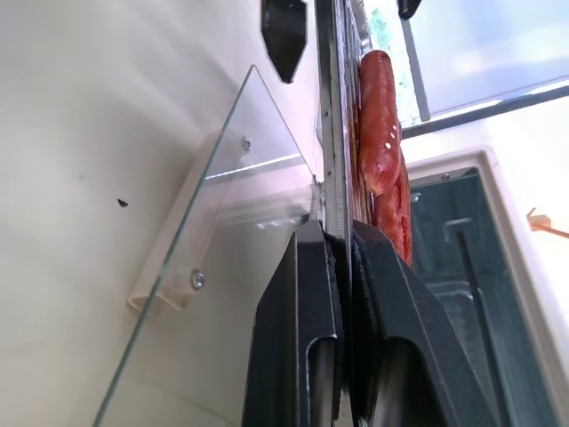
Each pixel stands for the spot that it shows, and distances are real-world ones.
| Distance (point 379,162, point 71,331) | 0.142 m |
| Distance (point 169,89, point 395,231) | 0.186 m |
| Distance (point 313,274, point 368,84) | 0.107 m |
